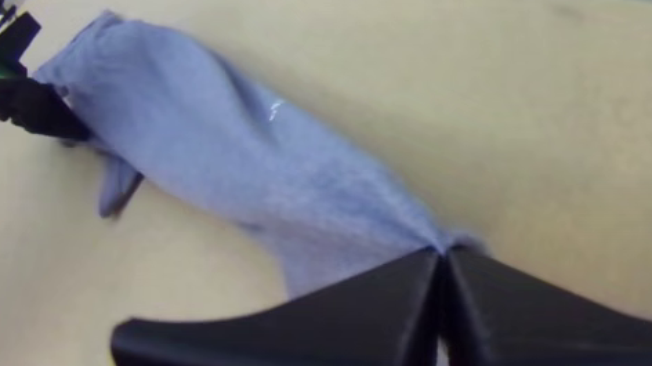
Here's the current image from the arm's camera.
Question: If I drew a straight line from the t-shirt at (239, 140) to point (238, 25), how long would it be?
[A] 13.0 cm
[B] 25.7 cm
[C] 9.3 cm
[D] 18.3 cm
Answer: D

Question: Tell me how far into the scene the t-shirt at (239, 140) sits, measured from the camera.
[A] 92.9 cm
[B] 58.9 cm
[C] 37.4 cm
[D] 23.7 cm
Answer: C

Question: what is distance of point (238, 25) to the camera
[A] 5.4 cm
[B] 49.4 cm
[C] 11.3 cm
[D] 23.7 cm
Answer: B

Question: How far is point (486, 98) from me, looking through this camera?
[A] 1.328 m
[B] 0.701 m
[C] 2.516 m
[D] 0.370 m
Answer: D

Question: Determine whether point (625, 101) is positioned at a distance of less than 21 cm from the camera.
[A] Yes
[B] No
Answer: B

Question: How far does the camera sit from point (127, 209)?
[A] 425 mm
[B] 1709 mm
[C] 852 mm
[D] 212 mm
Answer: A

